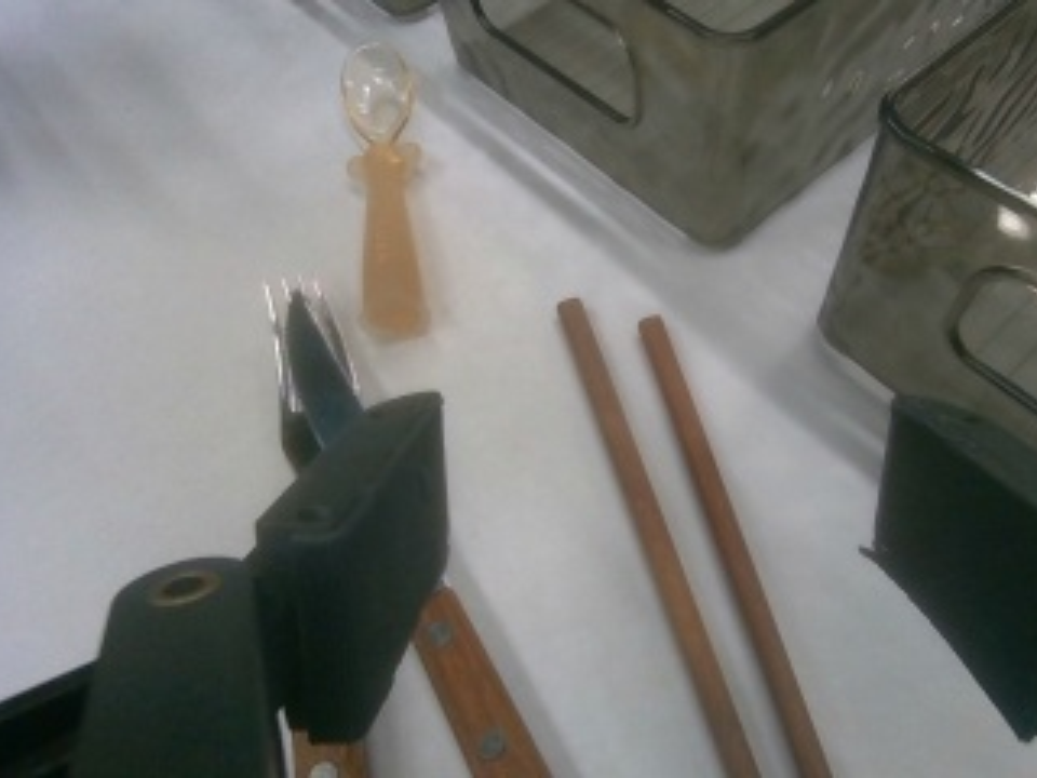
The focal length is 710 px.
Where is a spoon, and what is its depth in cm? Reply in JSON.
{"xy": [377, 76], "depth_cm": 28.7}
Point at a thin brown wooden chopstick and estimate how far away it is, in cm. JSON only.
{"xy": [659, 546], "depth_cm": 18.0}
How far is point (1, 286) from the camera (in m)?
0.247
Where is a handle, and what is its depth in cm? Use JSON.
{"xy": [497, 743], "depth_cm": 15.2}
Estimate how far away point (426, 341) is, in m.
0.220
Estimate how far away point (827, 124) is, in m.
0.216
